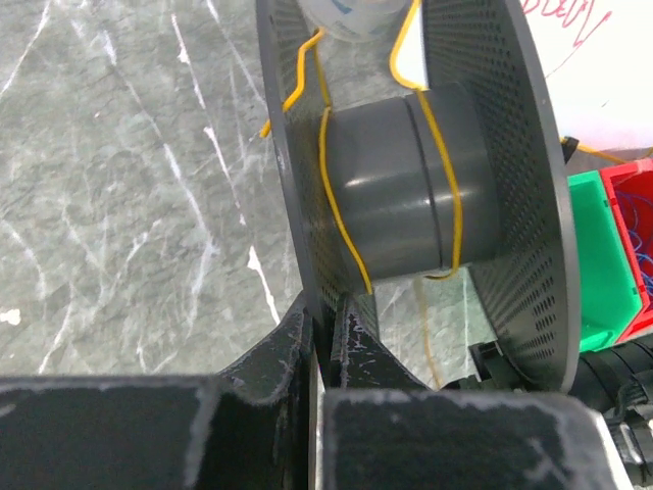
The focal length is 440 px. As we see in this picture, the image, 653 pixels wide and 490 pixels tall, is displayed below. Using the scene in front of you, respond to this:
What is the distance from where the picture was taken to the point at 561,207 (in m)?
0.118

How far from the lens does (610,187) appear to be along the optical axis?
42.0 cm

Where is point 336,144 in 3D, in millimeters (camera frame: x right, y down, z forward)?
(4, -38, 167)

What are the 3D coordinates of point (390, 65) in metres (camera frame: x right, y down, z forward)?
(0.068, -0.191, 0.466)

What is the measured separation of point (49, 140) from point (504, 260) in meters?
0.355

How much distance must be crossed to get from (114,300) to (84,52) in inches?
8.23

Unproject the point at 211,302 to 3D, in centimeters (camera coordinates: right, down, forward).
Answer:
(-9.4, 4.8, 36.8)

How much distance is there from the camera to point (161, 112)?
1.266 ft

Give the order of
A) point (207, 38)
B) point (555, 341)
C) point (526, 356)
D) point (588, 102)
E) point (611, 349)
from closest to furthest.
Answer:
1. point (555, 341)
2. point (526, 356)
3. point (611, 349)
4. point (207, 38)
5. point (588, 102)

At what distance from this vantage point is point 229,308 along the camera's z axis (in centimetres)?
37.1

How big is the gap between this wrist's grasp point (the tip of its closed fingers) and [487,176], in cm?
7.4

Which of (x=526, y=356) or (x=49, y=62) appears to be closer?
(x=526, y=356)

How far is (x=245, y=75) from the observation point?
1.362 ft

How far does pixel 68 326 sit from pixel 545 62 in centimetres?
48.7

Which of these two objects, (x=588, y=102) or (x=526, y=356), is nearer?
(x=526, y=356)

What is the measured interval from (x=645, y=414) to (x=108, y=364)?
33.8 cm

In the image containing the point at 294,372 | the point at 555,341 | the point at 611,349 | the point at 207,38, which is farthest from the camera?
the point at 207,38

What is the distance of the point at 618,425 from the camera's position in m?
0.171

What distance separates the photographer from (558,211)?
11.8 cm

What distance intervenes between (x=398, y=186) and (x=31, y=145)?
12.66 inches

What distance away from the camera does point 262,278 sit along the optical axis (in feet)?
1.261

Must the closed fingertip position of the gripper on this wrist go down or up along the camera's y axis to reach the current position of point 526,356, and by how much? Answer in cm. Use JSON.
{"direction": "down", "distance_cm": 2.2}

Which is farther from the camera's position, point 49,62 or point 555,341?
point 49,62

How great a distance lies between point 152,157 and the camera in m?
0.376

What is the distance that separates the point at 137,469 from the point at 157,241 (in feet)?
1.170

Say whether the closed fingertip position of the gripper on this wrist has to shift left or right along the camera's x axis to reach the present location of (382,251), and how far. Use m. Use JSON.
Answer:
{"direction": "right", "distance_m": 0.020}

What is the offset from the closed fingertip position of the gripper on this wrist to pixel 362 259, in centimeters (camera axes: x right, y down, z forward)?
(1.2, -1.3, 2.5)
